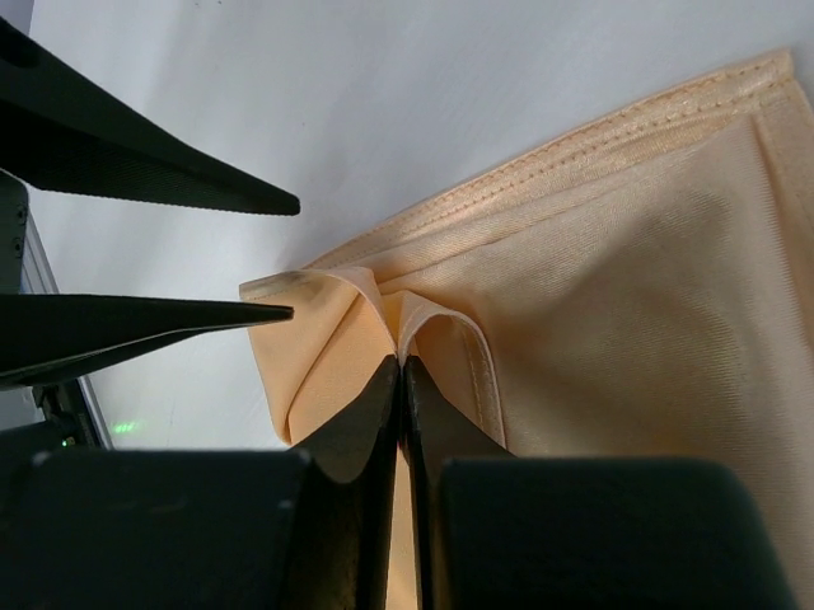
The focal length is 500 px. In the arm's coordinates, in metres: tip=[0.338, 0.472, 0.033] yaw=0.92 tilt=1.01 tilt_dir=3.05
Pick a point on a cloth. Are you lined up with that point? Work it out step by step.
Cloth: pixel (603, 298)
Going straight down, the gripper lands at: (422, 359)
Error right in the image ≈ 0.056 m
Error up in the image ≈ 0.022 m
Image right, in the arm's axes = (cos(yaw), sin(yaw)) = (cos(0.92), sin(0.92)) = (0.606, 0.796)
Image up, in the arm's axes = (-sin(yaw), cos(yaw)) = (-0.796, 0.606)
Move = error right × image right + error up × image up = 0.056 × (0.606, 0.796) + 0.022 × (-0.796, 0.606) = (0.016, 0.058) m
Goal = tip + move = (0.338, 0.472) + (0.016, 0.058) = (0.354, 0.530) m
Distance to move = √(0.016² + 0.058²) = 0.060 m
Lined up (within 0.02 m)? 0.060 ≥ 0.02, so no
